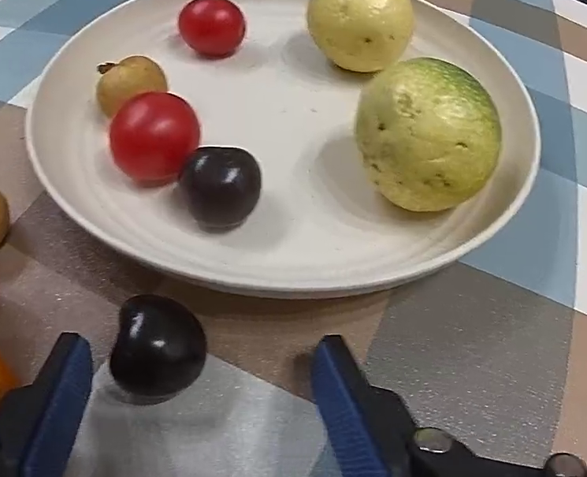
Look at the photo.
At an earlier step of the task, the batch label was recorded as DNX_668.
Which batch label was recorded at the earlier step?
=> The recorded batch label was DNX_668.
i need the depth for the dark plum @ [157, 349]
=> Around 11.7 cm.
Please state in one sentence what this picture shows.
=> The picture shows a gripper positioned around a dark, round, fruit-like item on a checked cloth, beside a pale dish holding several other fruit-like items.
Now find how far the cream plate @ [476, 236] is from the point at [504, 102].
=> Somewhere around 9.2 cm.
Between the dark plum @ [157, 349] and the point at [273, 50], how far is it?
=> I get 17.3 cm.
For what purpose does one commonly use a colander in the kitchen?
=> A colander is commonly used to drain water from foods such as cooked pasta or washed vegetables.
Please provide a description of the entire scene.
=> A pale, round dish containing red, dark, brownish and yellow-green fruit-like items rests on a checked cloth in blue, brown, grey and white. In the foreground, a shiny dark item lies on the cloth between the two fingers of a gripper. Parts of other rounded items are visible at the left edge.
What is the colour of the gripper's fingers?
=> The gripper's fingers are dark, appearing black with a bluish tint.
